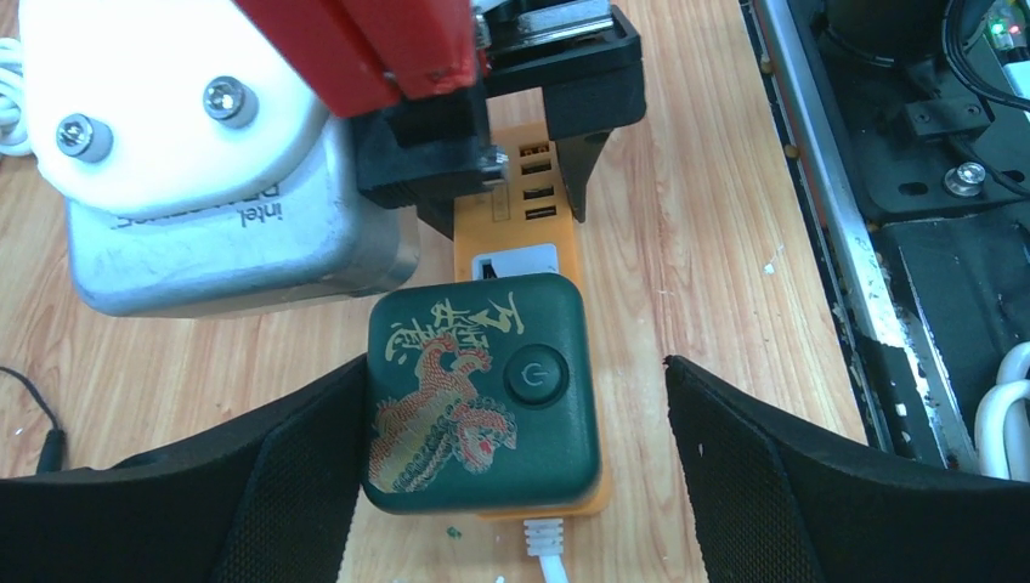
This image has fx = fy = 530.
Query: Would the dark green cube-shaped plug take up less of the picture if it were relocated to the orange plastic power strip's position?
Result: yes
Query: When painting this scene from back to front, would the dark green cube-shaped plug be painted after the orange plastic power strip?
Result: yes
